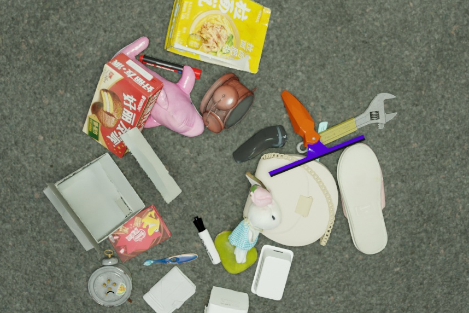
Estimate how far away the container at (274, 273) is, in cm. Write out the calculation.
Edge pixels: (278, 247), (265, 298)
Physical span across the line of sight ~ 12.9 cm
Apparent span = sqrt((278 - 265)**2 + (298 - 247)**2) = 53 px
Focal length ~ 500 px
Distance from the camera = focal length * physical span / apparent span = 500 * 12.9 / 53 = 121.7 cm
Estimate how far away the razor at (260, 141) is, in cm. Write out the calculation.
Edge pixels: (232, 153), (286, 132)
Physical span across the line of sight ~ 13.9 cm
Apparent span = sqrt((286 - 232)**2 + (153 - 132)**2) = 58 px
Distance from the camera = focal length * physical span / apparent span = 500 * 13.9 / 58 = 119.8 cm
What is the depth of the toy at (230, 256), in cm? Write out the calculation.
Edge pixels: (215, 238), (252, 264)
Physical span across the line of sight ~ 11.2 cm
Apparent span = sqrt((252 - 215)**2 + (264 - 238)**2) = 45 px
Distance from the camera = focal length * physical span / apparent span = 500 * 11.2 / 45 = 124.4 cm
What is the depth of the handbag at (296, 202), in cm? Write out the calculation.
Edge pixels: (294, 154), (294, 246)
Physical span across the line of sight ~ 22.1 cm
Apparent span = 246 - 154 = 92 px
Distance from the camera = focal length * physical span / apparent span = 500 * 22.1 / 92 = 120.1 cm
